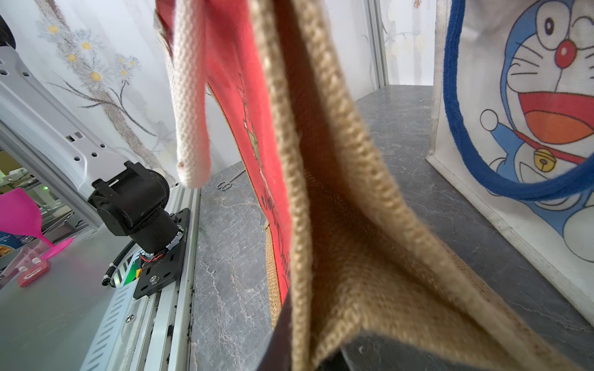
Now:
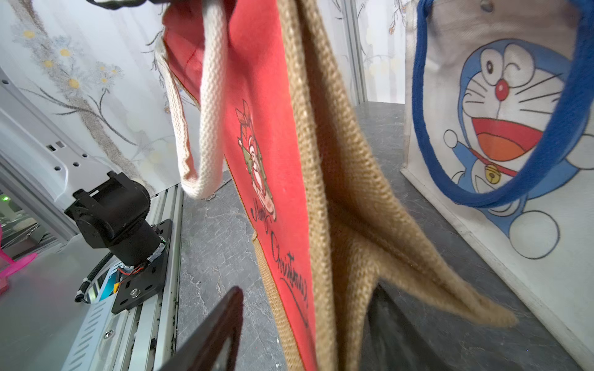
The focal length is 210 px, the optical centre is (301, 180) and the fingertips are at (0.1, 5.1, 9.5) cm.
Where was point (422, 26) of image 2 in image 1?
out of view
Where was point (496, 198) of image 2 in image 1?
[549, 191]
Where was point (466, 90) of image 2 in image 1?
[513, 60]
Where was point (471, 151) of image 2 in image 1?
[516, 133]
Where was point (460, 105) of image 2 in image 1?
[503, 79]
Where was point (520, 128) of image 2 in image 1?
[588, 102]
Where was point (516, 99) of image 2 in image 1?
[586, 64]
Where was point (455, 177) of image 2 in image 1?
[494, 165]
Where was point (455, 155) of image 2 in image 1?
[494, 138]
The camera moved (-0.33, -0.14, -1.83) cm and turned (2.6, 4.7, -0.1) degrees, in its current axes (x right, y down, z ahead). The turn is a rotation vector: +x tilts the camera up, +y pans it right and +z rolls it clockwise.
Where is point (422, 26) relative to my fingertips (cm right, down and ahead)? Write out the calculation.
Match in image 1: out of view, so can't triangulate
Depth ≈ 21.6 cm
Right of the camera ≈ 12.5 cm
Down from the camera ≈ -14.8 cm
Offset = (right, down, depth) - fingertips = (12.5, -14.8, 21.6) - (0.1, 5.1, 9.5) = (12.4, -19.9, 12.1) cm
Would the fingertips close on that exact spot? no
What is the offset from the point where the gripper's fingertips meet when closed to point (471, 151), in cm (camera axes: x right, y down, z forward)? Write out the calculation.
Match in image 1: (516, 133)
Lens distortion: small
Without the rotation = (516, 133) rotated by (-2.6, -4.7, 0.1) degrees = (482, 146)
Parallax in x = 482 - 471 = 11 px
Pixels from centre = 482 - 301 = 181 px
Depth = (focal length × move right - pixels from centre × move ahead) / parallax = (210 × (-0.33) - 181 × (-1.83)) / 11 = (-69.3 - (-331.23)) / 11 = 261.93 / 11 = 23.8 cm
Right of the camera ≈ 19.3 cm
Down from the camera ≈ -3.0 cm
Offset = (right, down, depth) - fingertips = (19.3, -3.0, 23.8) - (0.1, 5.1, 9.5) = (19.2, -8.1, 14.3) cm
Would the fingertips close on that exact spot? no
